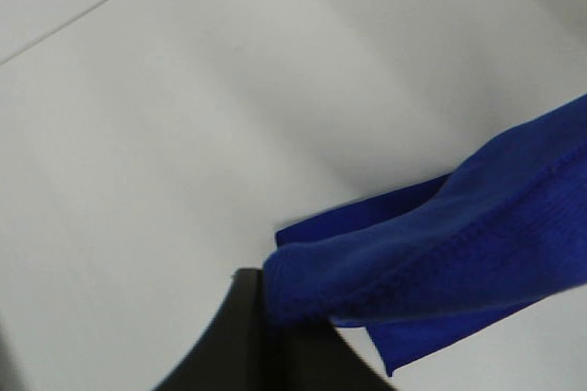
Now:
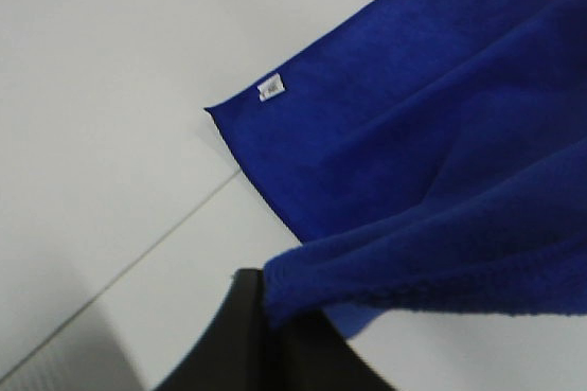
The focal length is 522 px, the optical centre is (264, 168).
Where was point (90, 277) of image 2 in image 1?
out of view
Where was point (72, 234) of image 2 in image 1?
out of view
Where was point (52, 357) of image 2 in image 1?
out of view
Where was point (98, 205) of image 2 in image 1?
out of view
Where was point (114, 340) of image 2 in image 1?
out of view
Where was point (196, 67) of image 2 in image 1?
out of view
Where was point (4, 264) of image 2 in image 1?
out of view
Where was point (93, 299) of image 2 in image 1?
out of view
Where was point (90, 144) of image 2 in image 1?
out of view
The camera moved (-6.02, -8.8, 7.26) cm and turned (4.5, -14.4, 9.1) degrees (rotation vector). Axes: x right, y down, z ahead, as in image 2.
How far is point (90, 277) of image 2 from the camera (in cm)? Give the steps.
In image 1: out of view, so can't triangulate
Estimated depth ≈ 53.4 cm
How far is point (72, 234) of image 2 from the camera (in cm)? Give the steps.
In image 1: out of view, so can't triangulate
Estimated depth ≈ 55.8 cm
